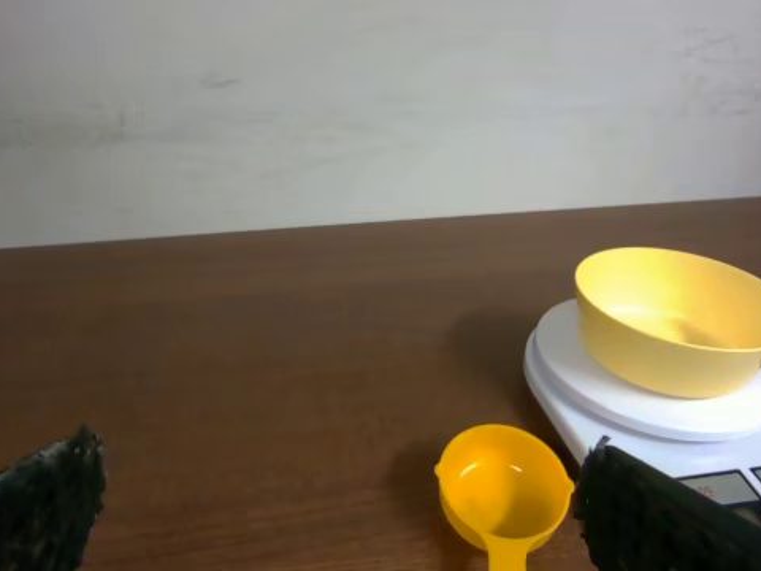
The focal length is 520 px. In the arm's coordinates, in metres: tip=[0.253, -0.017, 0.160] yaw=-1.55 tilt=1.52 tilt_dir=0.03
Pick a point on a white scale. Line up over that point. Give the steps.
White scale: pixel (745, 444)
Going straight down, the gripper lands: below the picture
Error right in the picture ≈ 0.217 m
Error up in the picture ≈ 0.142 m
Picture right, in the arm's axes = (cos(yaw), sin(yaw)) = (cos(-1.55), sin(-1.55)) = (0.021, -1.000)
Picture up, in the arm's axes = (-sin(yaw), cos(yaw)) = (1.000, 0.021)
Move = error right * picture right + error up * picture up = 0.217 * (0.021, -1.000) + 0.142 * (1.000, 0.021) = (0.147, -0.214) m
Goal = tip + move = (0.253, -0.017) + (0.147, -0.214) = (0.400, -0.231) m
Length of the move = sqrt(0.147^2 + (-0.214)^2) = 0.260 m
Lined up before moving (within 0.02 m)? 0.260 >= 0.02, so no
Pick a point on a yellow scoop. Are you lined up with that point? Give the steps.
Yellow scoop: pixel (504, 484)
Going straight down, the gripper lands: below the picture
Error right in the picture ≈ 0.073 m
Error up in the picture ≈ 0.112 m
Picture right, in the arm's axes = (cos(yaw), sin(yaw)) = (cos(-1.55), sin(-1.55)) = (0.021, -1.000)
Picture up, in the arm's axes = (-sin(yaw), cos(yaw)) = (1.000, 0.021)
Move = error right * picture right + error up * picture up = 0.073 * (0.021, -1.000) + 0.112 * (1.000, 0.021) = (0.114, -0.071) m
Goal = tip + move = (0.253, -0.017) + (0.114, -0.071) = (0.367, -0.088) m
Length of the move = sqrt(0.114^2 + (-0.071)^2) = 0.134 m
Lined up (within 0.02 m)? 0.134 >= 0.02, so no
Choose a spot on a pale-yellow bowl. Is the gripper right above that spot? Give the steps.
Pale-yellow bowl: pixel (688, 322)
Going straight down, the gripper lands: below the picture
Error right in the picture ≈ 0.231 m
Error up in the picture ≈ 0.233 m
Picture right, in the arm's axes = (cos(yaw), sin(yaw)) = (cos(-1.55), sin(-1.55)) = (0.021, -1.000)
Picture up, in the arm's axes = (-sin(yaw), cos(yaw)) = (1.000, 0.021)
Move = error right * picture right + error up * picture up = 0.231 * (0.021, -1.000) + 0.233 * (1.000, 0.021) = (0.238, -0.226) m
Goal = tip + move = (0.253, -0.017) + (0.238, -0.226) = (0.491, -0.243) m
Length of the move = sqrt(0.238^2 + (-0.226)^2) = 0.328 m
Lined up (within 0.02 m)? 0.328 >= 0.02, so no
